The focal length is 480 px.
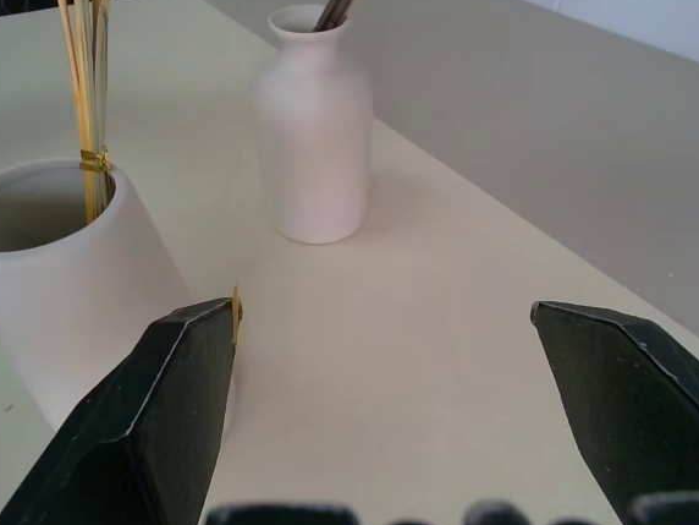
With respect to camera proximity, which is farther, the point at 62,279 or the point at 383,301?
the point at 383,301

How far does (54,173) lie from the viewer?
17.4cm

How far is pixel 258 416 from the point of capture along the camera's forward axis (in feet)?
0.808

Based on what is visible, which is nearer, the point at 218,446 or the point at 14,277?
the point at 218,446

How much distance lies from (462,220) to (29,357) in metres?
0.289

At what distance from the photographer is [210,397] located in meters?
0.085

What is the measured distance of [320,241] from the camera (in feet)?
1.111

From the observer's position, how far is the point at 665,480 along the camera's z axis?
66 millimetres

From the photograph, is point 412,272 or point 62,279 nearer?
point 62,279

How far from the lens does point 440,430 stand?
0.805 feet

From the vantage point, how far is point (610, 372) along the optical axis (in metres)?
0.077

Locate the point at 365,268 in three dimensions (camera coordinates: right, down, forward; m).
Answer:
(0.011, 0.004, 0.327)

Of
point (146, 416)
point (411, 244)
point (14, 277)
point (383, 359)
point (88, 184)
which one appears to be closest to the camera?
point (146, 416)

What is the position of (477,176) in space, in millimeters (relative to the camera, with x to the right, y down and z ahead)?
(107, -72, 406)

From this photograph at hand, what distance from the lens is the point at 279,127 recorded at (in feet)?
0.933

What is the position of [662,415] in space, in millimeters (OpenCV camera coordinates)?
(43, 21, 66)

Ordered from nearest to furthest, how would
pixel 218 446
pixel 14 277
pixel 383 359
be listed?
pixel 218 446 → pixel 14 277 → pixel 383 359

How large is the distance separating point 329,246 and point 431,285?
0.077 m

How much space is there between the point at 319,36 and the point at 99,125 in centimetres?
13.7

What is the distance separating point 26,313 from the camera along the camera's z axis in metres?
0.145

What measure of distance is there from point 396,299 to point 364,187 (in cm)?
8.1

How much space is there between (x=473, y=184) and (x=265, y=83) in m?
0.197

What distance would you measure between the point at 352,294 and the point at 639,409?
0.243 m
